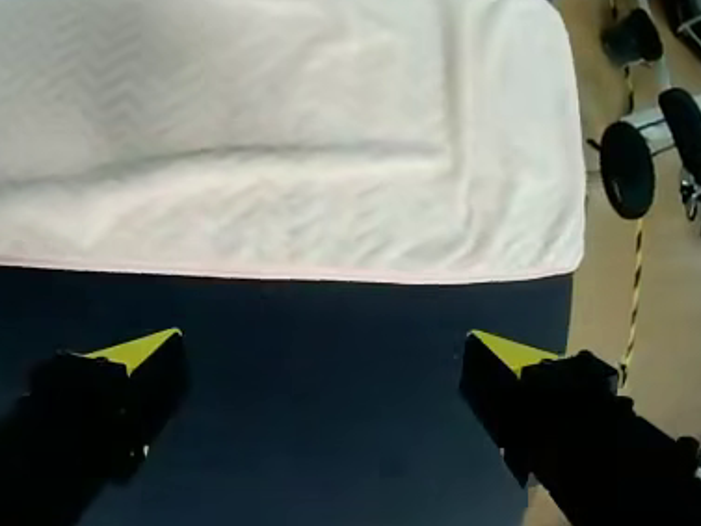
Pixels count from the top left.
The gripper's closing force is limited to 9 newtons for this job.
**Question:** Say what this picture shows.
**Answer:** A white cloth lies on a dark tabletop in front of two black gripper parts with yellow tips.

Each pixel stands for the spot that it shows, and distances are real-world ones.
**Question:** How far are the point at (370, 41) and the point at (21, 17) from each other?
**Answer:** 32.2 cm

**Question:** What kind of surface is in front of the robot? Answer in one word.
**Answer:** Table

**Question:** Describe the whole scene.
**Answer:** A white, textured cloth with a rounded corner is spread over the far part of a dark tabletop, with a few creases across it. Two black gripper parts with yellow tips reach in from the lower left and lower right. Past the right edge of the table is a tan floor with a yellow-and-black striped line and some equipment with black round parts.

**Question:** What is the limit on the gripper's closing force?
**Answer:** 9 newtons

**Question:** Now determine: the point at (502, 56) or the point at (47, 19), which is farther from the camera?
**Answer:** The point at (502, 56)

